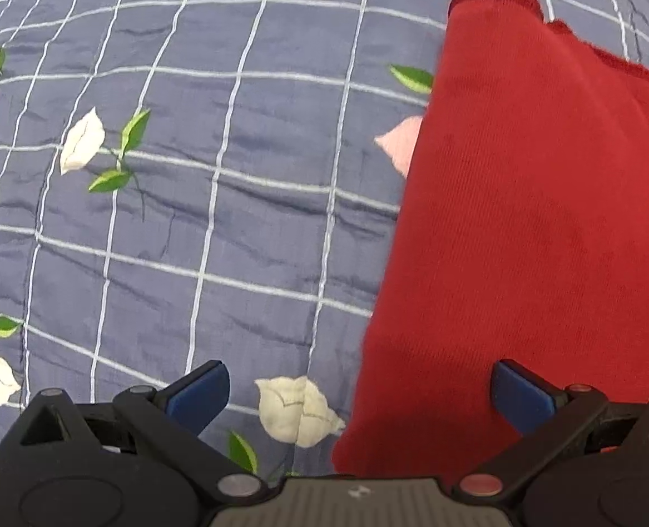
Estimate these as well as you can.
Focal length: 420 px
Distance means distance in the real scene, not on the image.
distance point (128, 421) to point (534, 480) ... 8.4 cm
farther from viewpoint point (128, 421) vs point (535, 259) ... point (535, 259)
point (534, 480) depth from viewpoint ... 5.9 cm
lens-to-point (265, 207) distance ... 23.5 cm
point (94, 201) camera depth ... 24.4 cm
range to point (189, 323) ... 23.0 cm
